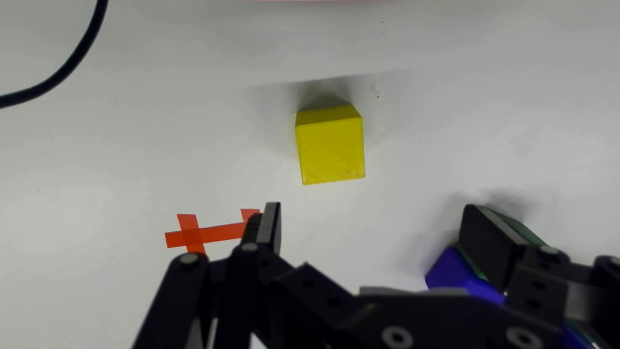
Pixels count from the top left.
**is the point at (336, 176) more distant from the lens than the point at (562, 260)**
Yes

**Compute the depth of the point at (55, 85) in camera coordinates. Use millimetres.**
282 millimeters

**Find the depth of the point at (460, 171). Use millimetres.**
311 millimeters

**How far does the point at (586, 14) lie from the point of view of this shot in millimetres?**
261 millimeters

